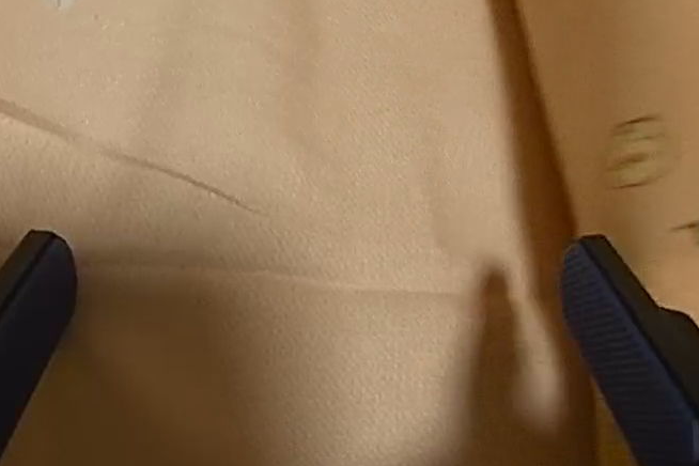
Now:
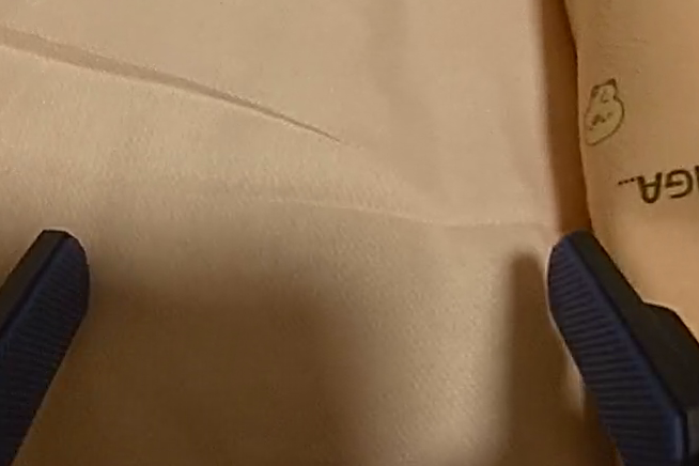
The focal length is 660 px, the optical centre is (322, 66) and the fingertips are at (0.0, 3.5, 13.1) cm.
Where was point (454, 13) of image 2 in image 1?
[383, 56]
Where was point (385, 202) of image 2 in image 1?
[288, 268]
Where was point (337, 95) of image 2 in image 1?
[243, 152]
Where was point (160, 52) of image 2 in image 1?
[59, 93]
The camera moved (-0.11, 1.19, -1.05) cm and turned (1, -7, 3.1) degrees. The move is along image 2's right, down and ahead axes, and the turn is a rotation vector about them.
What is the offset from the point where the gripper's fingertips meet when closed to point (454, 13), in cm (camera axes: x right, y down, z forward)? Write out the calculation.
Match in image 1: (383, 56)
Lens distortion: small
Corrected for the turn = (383, 56) rotated by (-1, 7, -3.1) degrees = (465, 62)
Disparity in y = 62 − 13 = 49 px
Pixels from centre = 62 − 66 = -4 px
Depth = (focal length × move down − pixels from centre × move ahead) / disparity = (660 × 1.19 − (-4) × (-1.05)) / 49 = (785.4 − 4.2) / 49 = 781.2 / 49 = 15.9 cm
Right of the camera = (x − centre x) × depth / focal length = (454 − 322) × 15.9 / 660 = 3.2 cm
Down from the camera = (y − centre y) × depth / focal length = (13 − 66) × 15.9 / 660 = -1.3 cm
Offset = (right, down, depth) − fingertips = (3.2, -1.3, 15.9) − (0.0, 3.5, 13.1) = (3.2, -4.8, 2.8) cm
Would closing now pinch that exact spot? no
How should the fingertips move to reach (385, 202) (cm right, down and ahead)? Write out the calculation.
Match in image 1: (288, 268)
Lens distortion: small
Corrected for the turn = (288, 268) rotated by (-1, 7, -3.1) degrees = (380, 280)
Disparity in y = 280 − 202 = 78 px
Pixels from centre = 280 − 66 = 214 px
Depth = (focal length × move down − pixels from centre × move ahead) / disparity = (660 × 1.19 − 214 × (-1.05)) / 78 = (785.4 − (-224.7)) / 78 = 1010.1 / 78 = 13.0 cm
Right of the camera = (x − centre x) × depth / focal length = (385 − 322) × 13.0 / 660 = 1.2 cm
Down from the camera = (y − centre y) × depth / focal length = (202 − 66) × 13.0 / 660 = 2.7 cm
Offset = (right, down, depth) − fingertips = (1.2, 2.7, 13.0) − (0.0, 3.5, 13.1) = (1.2, -0.8, -0.1) cm
Would closing now pinch that exact spot? yes
